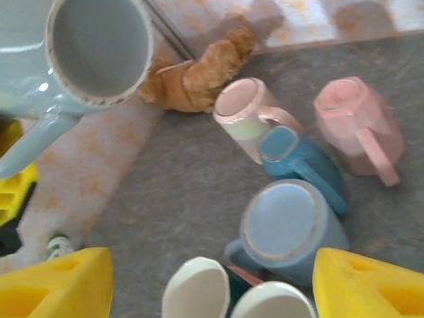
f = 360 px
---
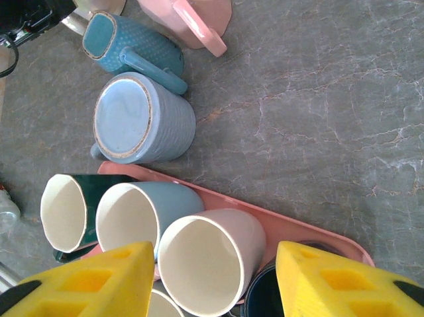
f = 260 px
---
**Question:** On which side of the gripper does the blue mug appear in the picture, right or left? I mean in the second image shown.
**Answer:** left

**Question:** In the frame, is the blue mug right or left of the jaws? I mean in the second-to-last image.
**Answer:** right

